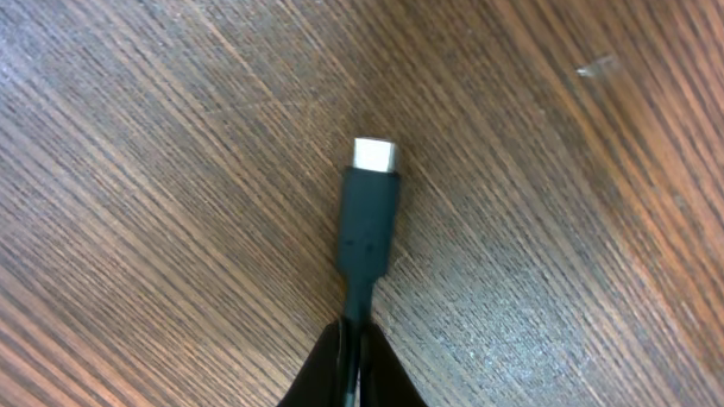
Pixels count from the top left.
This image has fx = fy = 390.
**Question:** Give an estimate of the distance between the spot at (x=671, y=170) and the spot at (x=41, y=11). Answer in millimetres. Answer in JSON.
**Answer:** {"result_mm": 138}

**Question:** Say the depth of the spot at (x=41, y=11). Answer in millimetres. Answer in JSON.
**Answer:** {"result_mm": 74}

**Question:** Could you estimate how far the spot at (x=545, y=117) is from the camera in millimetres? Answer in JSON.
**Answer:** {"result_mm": 84}

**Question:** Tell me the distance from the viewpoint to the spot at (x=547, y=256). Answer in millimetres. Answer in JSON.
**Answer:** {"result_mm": 93}

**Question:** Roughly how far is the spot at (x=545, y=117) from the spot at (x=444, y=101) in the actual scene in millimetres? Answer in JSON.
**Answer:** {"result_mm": 22}

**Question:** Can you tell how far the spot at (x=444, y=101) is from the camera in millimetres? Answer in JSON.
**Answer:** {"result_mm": 82}

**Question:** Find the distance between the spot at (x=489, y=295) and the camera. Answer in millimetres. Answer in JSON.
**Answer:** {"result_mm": 95}

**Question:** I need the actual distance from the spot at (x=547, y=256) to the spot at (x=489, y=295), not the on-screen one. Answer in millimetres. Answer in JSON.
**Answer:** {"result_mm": 17}

